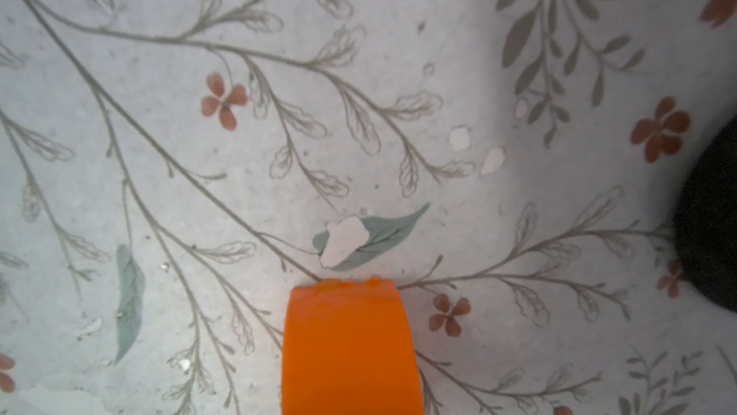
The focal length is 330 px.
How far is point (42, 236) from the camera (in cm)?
9.3
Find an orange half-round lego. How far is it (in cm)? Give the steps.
Pixel: (353, 402)
Edges: (282, 413), (422, 400)
Size in the image = sqrt((422 - 282)^2 + (413 - 400)^2) = 141 px
Real size: about 3.2 cm
Distance from the camera = focal length * real size / size in the image = 330 * 3.2 / 141 = 7.5 cm
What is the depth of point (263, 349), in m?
0.11
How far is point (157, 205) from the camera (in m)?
0.09
